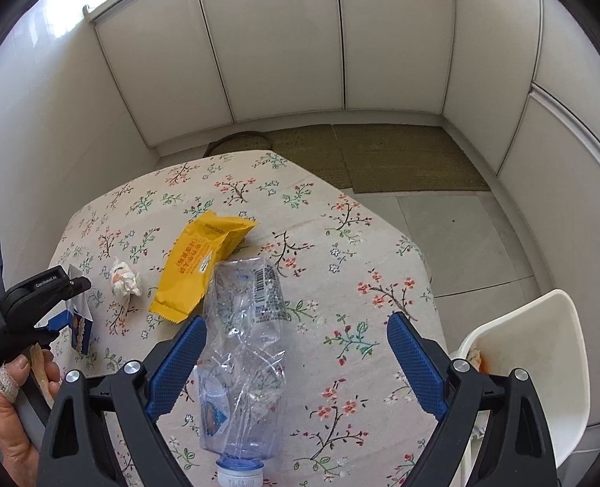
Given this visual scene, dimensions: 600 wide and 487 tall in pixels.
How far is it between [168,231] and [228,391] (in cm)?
19.9

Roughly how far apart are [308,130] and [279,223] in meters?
0.713

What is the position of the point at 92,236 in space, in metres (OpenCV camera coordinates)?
(-0.328, -0.015, 0.277)

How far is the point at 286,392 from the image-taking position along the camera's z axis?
0.161 m

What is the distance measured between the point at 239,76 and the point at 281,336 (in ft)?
2.642

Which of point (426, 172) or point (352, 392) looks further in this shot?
point (426, 172)

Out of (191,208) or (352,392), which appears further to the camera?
(191,208)

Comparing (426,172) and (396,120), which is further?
(396,120)

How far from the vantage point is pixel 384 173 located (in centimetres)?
67.3

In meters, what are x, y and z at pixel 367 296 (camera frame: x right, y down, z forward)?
(0.059, 0.046, 0.201)

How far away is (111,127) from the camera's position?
583 mm

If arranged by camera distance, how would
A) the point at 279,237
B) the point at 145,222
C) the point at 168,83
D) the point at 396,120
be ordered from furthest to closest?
the point at 396,120
the point at 168,83
the point at 145,222
the point at 279,237

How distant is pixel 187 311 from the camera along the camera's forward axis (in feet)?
0.584

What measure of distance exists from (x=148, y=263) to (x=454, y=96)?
997 millimetres

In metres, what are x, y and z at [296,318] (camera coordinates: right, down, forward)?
(-0.003, 0.063, 0.197)

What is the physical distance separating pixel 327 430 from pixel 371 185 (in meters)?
0.619

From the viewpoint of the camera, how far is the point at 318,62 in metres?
0.617

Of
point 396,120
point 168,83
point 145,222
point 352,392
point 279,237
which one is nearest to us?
point 352,392

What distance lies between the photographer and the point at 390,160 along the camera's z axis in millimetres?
707

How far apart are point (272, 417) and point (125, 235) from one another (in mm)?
283

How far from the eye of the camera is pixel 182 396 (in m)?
0.161

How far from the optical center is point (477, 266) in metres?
0.472

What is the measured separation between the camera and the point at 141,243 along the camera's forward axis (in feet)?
0.829
